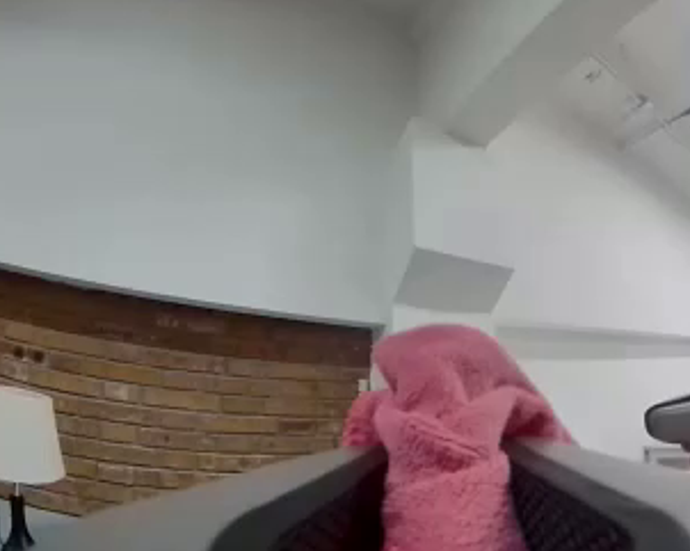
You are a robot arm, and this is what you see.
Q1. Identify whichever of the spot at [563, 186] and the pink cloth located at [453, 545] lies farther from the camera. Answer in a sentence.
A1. Checking the spot at [563, 186] against the pink cloth located at [453, 545], the farther from the camera turns out to be the spot at [563, 186].

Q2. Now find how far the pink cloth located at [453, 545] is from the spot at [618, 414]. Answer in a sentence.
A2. The actual distance between the spot at [618, 414] and the pink cloth located at [453, 545] is close to 2.14 meters.

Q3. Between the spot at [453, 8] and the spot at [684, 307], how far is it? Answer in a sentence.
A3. The distance of the spot at [684, 307] from the spot at [453, 8] is about 2.58 meters.

